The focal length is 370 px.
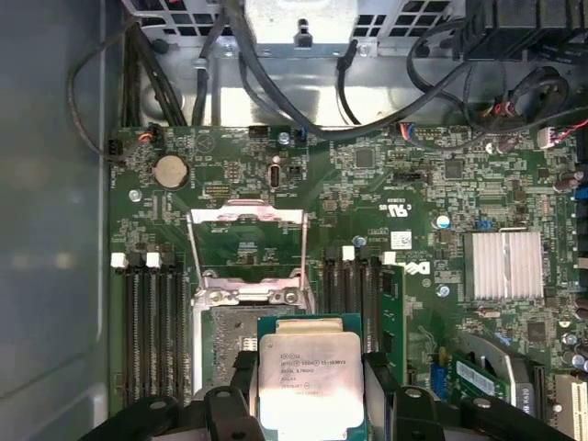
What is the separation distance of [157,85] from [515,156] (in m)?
0.241

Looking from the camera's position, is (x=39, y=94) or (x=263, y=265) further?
(x=263, y=265)

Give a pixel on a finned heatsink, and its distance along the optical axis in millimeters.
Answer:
(504, 265), 224 millimeters

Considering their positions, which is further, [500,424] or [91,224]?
[91,224]

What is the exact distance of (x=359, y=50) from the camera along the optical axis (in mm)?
251

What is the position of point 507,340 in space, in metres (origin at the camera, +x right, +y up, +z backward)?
(0.139, -0.074, -0.232)

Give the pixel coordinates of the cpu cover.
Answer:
(266, 214)

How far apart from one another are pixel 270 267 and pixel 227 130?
0.092 meters

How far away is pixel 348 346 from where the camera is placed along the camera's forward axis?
15.3 centimetres

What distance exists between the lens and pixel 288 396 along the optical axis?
14.7 cm

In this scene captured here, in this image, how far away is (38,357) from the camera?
0.539ft

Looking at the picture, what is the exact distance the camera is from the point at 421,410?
100 mm

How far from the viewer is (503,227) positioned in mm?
236

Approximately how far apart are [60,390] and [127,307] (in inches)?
2.22

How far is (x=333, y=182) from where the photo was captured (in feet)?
0.767

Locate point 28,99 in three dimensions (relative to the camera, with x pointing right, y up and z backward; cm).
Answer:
(-11.7, 5.5, -16.0)

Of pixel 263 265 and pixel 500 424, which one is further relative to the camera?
pixel 263 265

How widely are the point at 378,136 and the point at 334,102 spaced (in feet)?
0.129

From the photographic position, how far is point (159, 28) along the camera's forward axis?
0.758 ft
